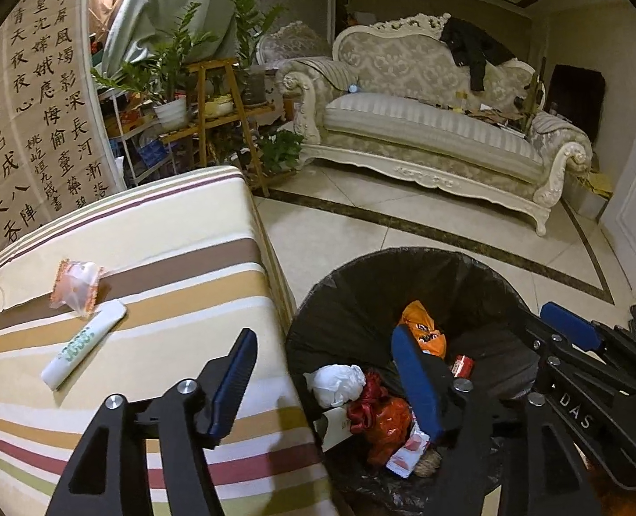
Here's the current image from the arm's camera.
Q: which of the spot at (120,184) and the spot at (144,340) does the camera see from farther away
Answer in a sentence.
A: The spot at (120,184) is deeper.
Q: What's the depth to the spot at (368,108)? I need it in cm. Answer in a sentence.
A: The depth is 124.5 cm.
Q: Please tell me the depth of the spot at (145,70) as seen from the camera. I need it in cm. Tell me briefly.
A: Somewhere near 78.1 cm.
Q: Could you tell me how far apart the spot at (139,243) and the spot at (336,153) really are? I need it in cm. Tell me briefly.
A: 142.3 cm or so.
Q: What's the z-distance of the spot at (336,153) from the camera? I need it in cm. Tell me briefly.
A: Around 147.9 cm.
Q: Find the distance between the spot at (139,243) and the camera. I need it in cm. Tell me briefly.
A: Looks like 21.5 cm.
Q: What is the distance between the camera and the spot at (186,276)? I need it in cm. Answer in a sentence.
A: The camera is 18.5 cm from the spot at (186,276).
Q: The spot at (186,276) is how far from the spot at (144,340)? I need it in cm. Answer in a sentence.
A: It's about 5.9 cm.
